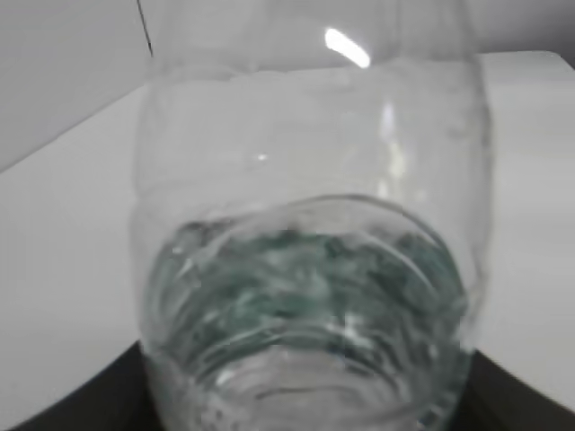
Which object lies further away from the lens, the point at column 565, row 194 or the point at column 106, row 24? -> It's the point at column 106, row 24.
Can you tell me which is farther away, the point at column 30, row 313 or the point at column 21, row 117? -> Farther: the point at column 21, row 117
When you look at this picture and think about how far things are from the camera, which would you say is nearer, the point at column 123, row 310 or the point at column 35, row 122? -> the point at column 123, row 310
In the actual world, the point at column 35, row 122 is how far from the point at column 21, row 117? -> Around 0.7 inches, point to point.
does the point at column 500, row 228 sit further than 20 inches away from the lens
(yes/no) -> No
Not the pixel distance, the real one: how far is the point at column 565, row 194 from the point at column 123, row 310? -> Approximately 11.9 inches.
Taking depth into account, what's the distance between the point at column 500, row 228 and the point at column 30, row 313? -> Best guess: 11.9 inches.
